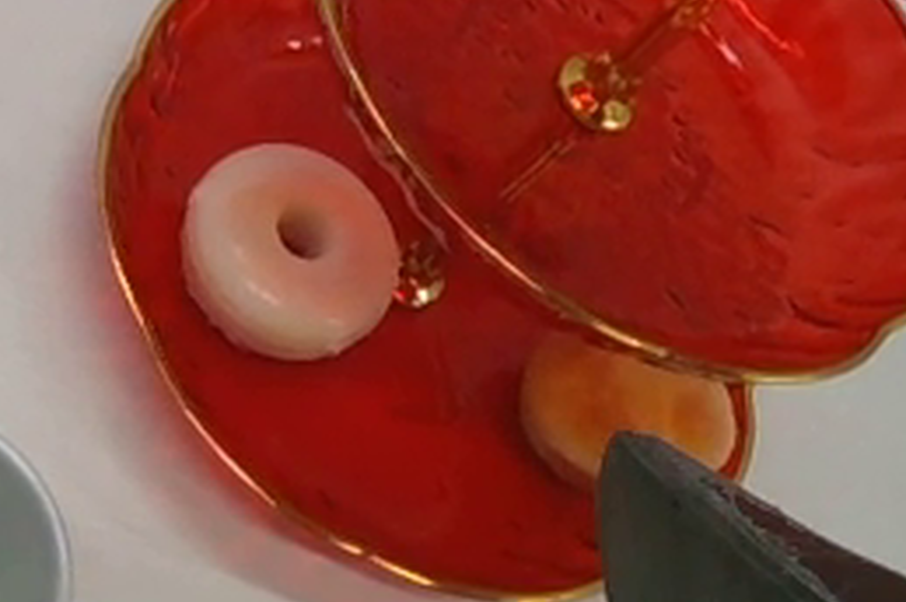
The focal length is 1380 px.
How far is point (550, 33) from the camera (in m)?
0.371
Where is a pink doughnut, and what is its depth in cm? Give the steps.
Pixel: (285, 239)
Opposite edges: (183, 252), (397, 252)
Apparent size = 397 - 183 = 214 px
True size ≈ 6.8 cm
Distance from the camera = focal length · true size / apparent size = 1380 · 6.8 / 214 = 43.9 cm
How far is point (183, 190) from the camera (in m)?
0.424
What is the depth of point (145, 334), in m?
0.382
